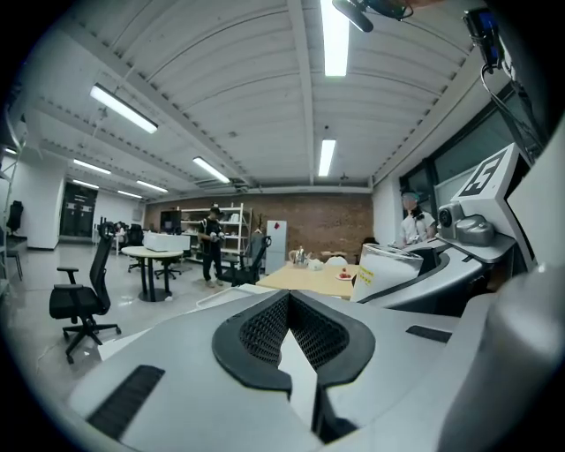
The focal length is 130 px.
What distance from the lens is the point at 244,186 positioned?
13.023 feet

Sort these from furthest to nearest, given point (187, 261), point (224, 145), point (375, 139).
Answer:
point (187, 261), point (224, 145), point (375, 139)

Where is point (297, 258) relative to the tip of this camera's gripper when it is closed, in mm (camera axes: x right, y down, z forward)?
(115, 320, 1326)

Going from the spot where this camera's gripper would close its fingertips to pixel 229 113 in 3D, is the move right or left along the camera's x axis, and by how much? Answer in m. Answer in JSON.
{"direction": "left", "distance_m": 0.847}

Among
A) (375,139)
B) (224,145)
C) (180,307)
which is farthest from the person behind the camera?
(224,145)

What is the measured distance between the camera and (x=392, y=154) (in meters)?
2.172

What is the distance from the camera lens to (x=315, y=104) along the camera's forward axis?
4.645 ft

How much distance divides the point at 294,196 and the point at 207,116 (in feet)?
9.904

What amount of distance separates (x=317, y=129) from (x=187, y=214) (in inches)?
202.18

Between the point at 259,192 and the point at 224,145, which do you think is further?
the point at 259,192

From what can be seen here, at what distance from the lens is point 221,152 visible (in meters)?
2.486

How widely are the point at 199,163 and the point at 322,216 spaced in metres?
3.395

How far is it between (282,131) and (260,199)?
2.454m

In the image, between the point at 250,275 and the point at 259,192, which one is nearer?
the point at 250,275

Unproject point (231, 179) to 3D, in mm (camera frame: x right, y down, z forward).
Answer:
(-1699, -1406, 3897)

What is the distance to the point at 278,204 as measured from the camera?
4.114 metres

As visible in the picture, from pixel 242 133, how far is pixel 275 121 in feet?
2.229

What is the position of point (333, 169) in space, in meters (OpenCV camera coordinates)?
(1.227, -1.415, 3.214)

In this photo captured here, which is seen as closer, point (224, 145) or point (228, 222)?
point (224, 145)

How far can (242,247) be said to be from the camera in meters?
3.933

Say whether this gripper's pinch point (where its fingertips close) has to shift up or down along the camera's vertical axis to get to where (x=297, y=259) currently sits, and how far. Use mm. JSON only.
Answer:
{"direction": "down", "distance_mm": 329}

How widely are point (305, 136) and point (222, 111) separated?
1403 millimetres

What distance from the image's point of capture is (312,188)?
3632 millimetres

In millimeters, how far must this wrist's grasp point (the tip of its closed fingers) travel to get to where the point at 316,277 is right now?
1068

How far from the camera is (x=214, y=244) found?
2432 mm

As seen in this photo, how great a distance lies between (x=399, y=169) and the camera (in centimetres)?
221.6

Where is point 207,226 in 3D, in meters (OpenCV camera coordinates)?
(-1.515, 0.040, 2.343)
